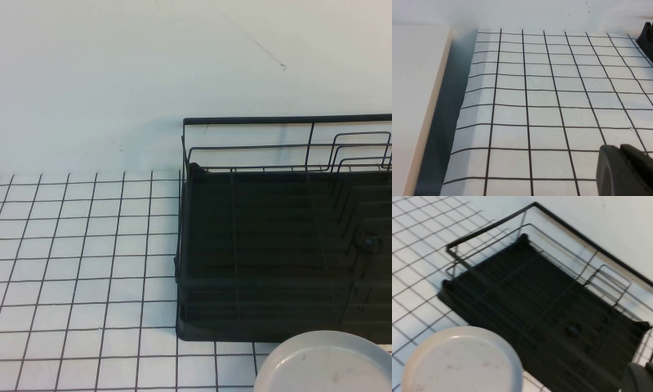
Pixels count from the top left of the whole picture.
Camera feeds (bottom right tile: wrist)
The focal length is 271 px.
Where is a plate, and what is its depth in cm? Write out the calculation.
Pixel: (460, 369)
Opposite edges: (404, 369), (522, 369)
Apparent size = 522 - 404 = 118 px
Physical size: about 19.4 cm
Distance from the camera = focal length * physical size / apparent size = 271 * 19.4 / 118 = 44.6 cm
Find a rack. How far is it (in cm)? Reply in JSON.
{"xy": [550, 308], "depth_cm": 64.2}
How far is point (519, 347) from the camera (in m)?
0.545
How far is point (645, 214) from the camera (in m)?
0.595
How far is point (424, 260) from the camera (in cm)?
61.6
